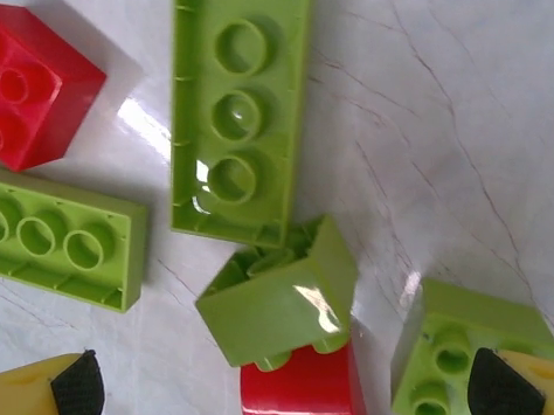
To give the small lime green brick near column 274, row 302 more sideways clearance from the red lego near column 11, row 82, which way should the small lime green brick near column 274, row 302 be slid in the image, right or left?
right
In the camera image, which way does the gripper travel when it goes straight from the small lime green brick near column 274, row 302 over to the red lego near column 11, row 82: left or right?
left
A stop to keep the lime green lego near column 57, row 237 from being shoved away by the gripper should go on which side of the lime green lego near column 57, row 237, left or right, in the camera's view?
left
